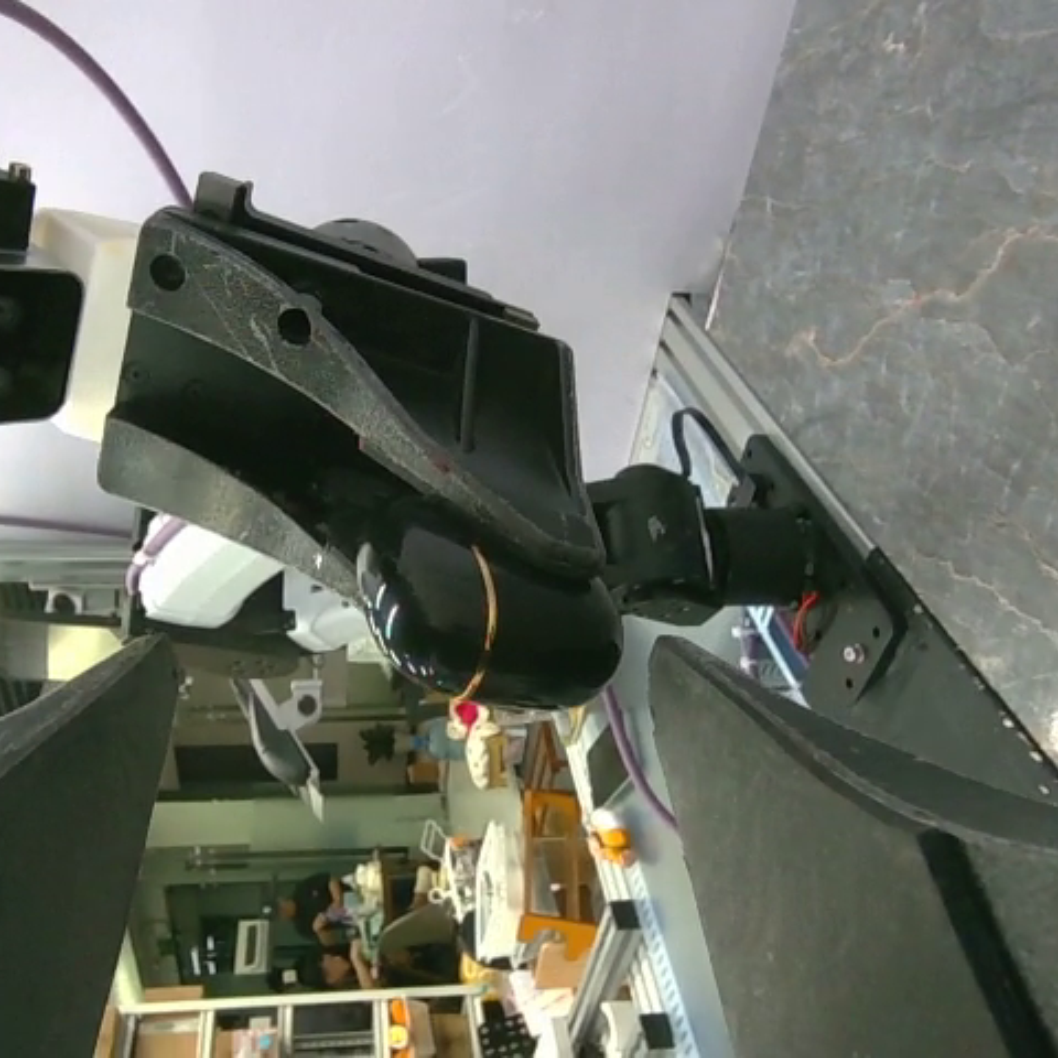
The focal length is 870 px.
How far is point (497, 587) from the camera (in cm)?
13.9
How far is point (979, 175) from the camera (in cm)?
40.6
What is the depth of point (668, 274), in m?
0.753
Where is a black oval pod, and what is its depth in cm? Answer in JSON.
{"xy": [479, 627], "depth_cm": 13.4}
